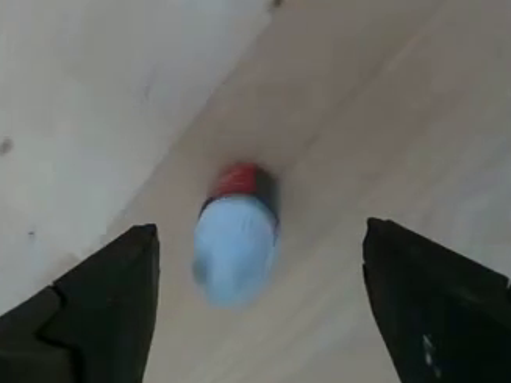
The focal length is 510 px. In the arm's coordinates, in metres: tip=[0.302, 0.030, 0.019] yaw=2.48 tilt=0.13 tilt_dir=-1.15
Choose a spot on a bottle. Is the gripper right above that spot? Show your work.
Bottle: pixel (235, 235)
Going straight down, the gripper lands at: (257, 229)
Error right in the picture: about -0.005 m
Error up in the picture: about -0.001 m
Picture right, in the arm's axes = (cos(yaw), sin(yaw)) = (cos(2.48), sin(2.48)) = (-0.789, 0.614)
Picture up, in the arm's axes = (-sin(yaw), cos(yaw)) = (-0.614, -0.789)
Move = error right * picture right + error up * picture up = -0.005 * (-0.789, 0.614) + (-0.001) * (-0.614, -0.789) = (0.005, -0.002) m
New position = tip + move = (0.302, 0.030) + (0.005, -0.002) = (0.307, 0.028) m
Distance to move = sqrt(0.005^2 + (-0.002)^2) = 0.005 m
Lined up (within 0.02 m)? 0.005 < 0.02, so yes
